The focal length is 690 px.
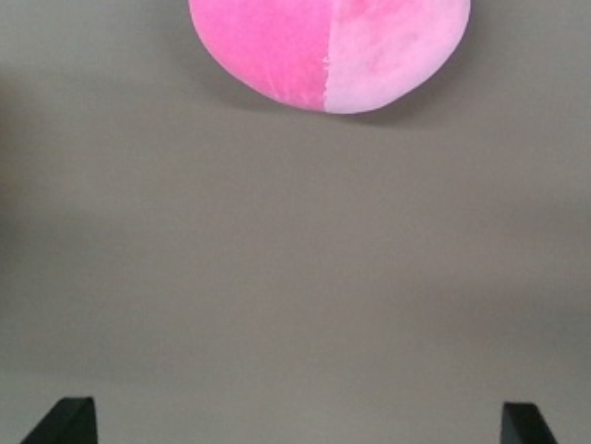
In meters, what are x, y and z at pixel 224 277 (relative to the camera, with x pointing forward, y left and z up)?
(0.595, 0.059, -0.046)

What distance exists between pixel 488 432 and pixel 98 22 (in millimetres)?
480

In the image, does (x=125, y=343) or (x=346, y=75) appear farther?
(x=125, y=343)

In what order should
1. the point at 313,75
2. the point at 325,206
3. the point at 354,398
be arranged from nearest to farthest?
1. the point at 313,75
2. the point at 325,206
3. the point at 354,398

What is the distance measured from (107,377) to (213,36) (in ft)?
1.113

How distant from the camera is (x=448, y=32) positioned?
436mm

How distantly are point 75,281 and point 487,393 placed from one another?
14.54 inches

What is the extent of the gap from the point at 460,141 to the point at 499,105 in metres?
0.042

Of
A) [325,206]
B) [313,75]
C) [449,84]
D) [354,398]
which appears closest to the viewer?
[313,75]

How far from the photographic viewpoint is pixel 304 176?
22.12 inches

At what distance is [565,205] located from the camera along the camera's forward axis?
0.546m

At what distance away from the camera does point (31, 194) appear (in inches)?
23.24

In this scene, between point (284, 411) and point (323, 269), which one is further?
point (284, 411)

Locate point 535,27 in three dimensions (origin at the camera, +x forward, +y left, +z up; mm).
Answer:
(508, -185, 150)

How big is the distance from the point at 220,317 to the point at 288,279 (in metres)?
0.068

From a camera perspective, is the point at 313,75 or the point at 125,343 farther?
the point at 125,343

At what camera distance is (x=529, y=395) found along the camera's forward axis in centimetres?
59.9

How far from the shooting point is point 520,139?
535mm

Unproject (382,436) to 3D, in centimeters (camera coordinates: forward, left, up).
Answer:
(62.4, -7.9, -19.0)

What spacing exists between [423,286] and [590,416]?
19.3cm

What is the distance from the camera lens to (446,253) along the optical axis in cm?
56.8

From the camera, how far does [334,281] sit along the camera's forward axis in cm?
58.6

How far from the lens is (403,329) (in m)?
0.592
